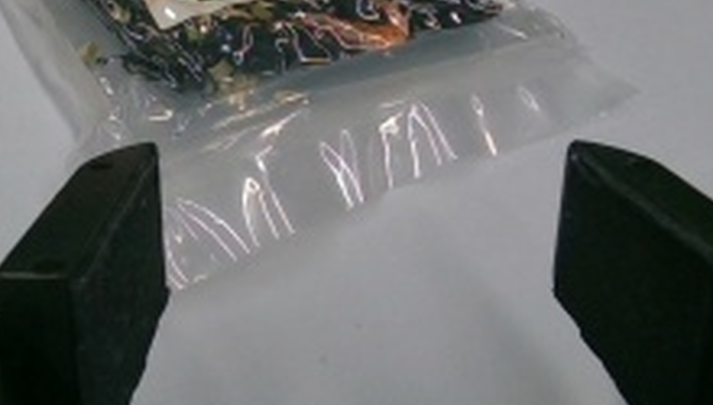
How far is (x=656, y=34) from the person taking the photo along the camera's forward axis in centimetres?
28.9

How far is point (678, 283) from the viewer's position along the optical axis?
0.078 meters

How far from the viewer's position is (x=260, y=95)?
216 millimetres

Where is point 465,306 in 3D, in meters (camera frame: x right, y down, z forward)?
(0.029, 0.028, 0.199)

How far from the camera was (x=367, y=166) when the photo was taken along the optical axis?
221 millimetres

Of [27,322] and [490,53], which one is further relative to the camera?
[490,53]

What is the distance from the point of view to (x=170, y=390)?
17.0cm

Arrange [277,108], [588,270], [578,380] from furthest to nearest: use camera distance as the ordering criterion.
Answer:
[277,108] → [578,380] → [588,270]

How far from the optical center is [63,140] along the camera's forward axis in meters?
0.208

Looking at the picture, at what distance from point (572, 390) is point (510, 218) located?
0.175 ft

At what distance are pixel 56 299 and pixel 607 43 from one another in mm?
259

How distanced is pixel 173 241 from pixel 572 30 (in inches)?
7.14

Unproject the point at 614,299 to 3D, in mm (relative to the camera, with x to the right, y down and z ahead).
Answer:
(31, 12, 90)

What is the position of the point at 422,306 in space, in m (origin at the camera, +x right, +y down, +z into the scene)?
(0.018, 0.028, 0.196)

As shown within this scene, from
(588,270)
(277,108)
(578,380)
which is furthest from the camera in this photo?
(277,108)

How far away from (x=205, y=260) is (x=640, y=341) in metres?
0.130

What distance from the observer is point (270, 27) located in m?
0.229

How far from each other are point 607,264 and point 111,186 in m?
0.062

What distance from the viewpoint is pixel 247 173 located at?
8.26 inches

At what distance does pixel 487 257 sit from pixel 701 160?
3.70 inches

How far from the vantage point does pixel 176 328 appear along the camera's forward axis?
0.590 feet

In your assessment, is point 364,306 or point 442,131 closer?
point 364,306
